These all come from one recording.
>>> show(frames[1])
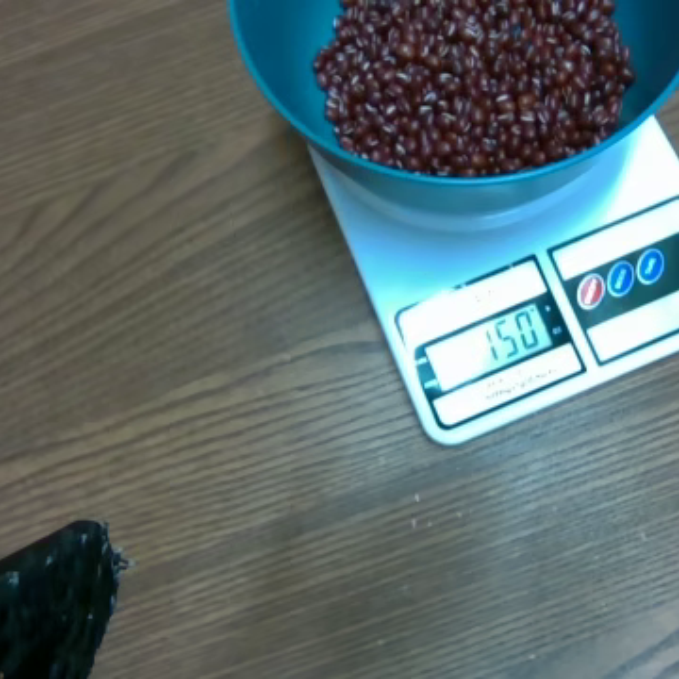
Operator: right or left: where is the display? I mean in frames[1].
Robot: right
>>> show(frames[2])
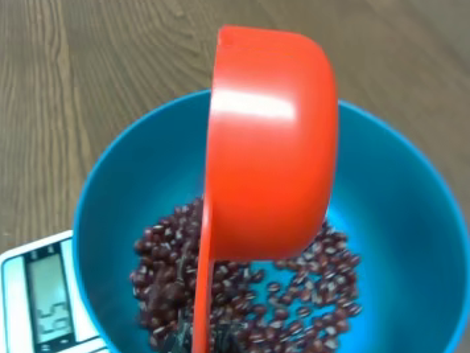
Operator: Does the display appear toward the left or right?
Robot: left
